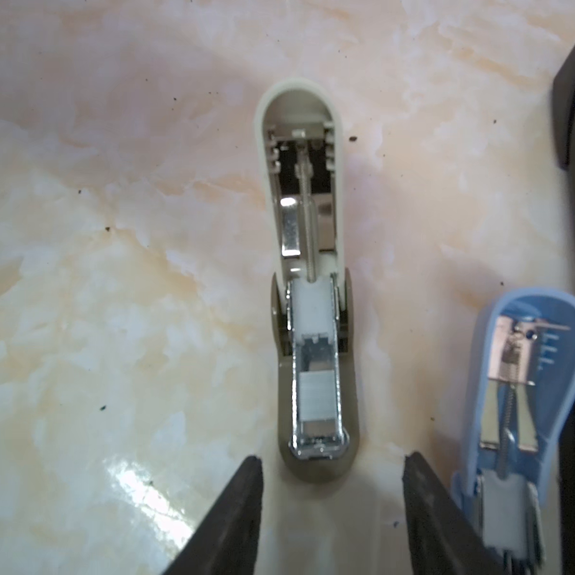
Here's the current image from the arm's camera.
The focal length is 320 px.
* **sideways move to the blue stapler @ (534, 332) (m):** right 0.058
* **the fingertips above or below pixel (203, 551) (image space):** above
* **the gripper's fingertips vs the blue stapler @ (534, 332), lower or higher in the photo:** lower
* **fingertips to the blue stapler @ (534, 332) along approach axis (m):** 0.013
